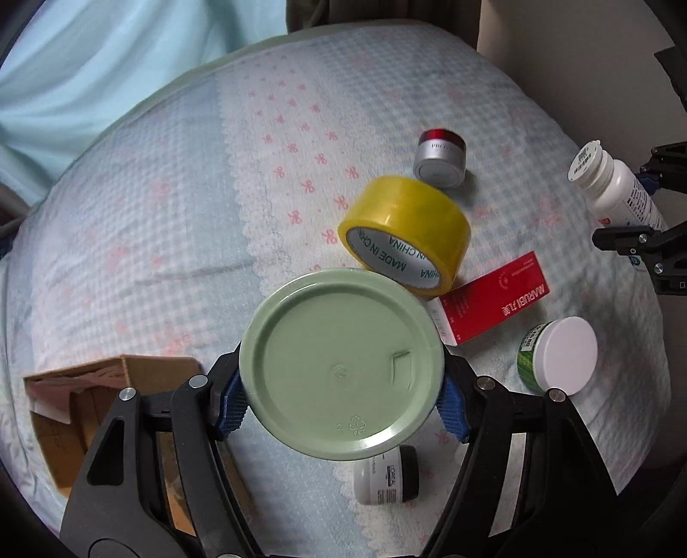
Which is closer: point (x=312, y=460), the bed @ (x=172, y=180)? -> point (x=312, y=460)
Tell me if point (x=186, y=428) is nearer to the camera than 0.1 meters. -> yes
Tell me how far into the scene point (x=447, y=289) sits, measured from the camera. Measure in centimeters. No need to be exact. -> 18 centimeters
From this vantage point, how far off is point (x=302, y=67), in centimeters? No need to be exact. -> 34 centimeters
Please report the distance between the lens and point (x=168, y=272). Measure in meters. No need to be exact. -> 0.24 meters
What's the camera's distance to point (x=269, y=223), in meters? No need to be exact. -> 0.25 meters
